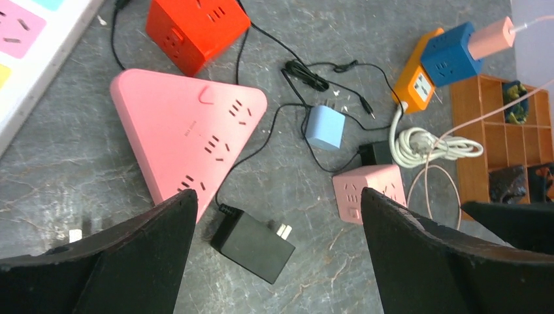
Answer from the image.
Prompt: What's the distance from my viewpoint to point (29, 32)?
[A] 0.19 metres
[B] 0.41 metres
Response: [A]

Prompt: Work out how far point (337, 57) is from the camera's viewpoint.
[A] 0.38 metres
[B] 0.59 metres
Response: [A]

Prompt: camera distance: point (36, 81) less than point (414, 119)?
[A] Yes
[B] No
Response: [A]

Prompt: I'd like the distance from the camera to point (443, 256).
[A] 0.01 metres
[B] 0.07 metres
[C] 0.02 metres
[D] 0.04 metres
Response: [B]

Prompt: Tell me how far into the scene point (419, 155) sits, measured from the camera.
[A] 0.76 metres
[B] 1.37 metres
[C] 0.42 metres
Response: [C]

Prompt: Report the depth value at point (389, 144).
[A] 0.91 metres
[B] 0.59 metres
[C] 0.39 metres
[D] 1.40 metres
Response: [C]

